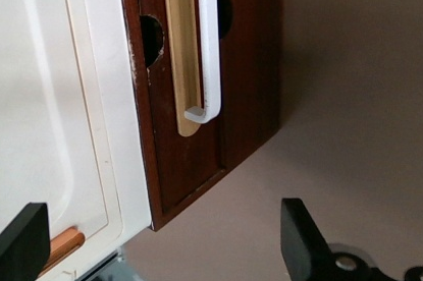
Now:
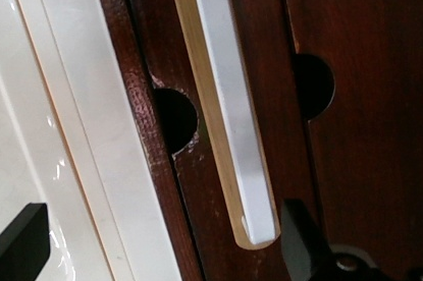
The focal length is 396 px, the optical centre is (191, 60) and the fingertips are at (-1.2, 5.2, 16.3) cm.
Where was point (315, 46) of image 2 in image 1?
out of view
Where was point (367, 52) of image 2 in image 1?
out of view
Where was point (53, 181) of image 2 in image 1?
[65, 99]
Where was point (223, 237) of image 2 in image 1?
[170, 131]
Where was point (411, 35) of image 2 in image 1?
out of view
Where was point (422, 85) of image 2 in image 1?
[267, 17]
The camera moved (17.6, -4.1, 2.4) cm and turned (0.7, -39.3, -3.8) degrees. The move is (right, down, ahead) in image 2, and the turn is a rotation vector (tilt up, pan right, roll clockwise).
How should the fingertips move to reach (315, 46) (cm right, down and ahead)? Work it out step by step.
Match in image 1: out of view, so can't triangulate
Estimated depth ≈ 22.4 cm
Right of the camera = (x - centre x) × depth / focal length = (315 - 191) × 22.4 / 396 = 7.0 cm
Down from the camera = (y - centre y) × depth / focal length = (46 - 60) × 22.4 / 396 = -0.8 cm
From the fingertips = (right, down, depth) - fingertips = (7.0, -0.8, 22.4) - (-1.2, 5.2, 16.3) = (8.2, -6.0, 6.1) cm
Would the fingertips close on that exact spot? no
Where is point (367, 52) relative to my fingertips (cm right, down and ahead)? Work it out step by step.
Match in image 1: out of view, so can't triangulate
Estimated depth ≈ 22.9 cm
Right of the camera = (x - centre x) × depth / focal length = (367 - 191) × 22.9 / 396 = 10.2 cm
Down from the camera = (y - centre y) × depth / focal length = (52 - 60) × 22.9 / 396 = -0.5 cm
From the fingertips = (right, down, depth) - fingertips = (10.2, -0.5, 22.9) - (-1.2, 5.2, 16.3) = (11.4, -5.7, 6.6) cm
Would the fingertips close on that exact spot? no
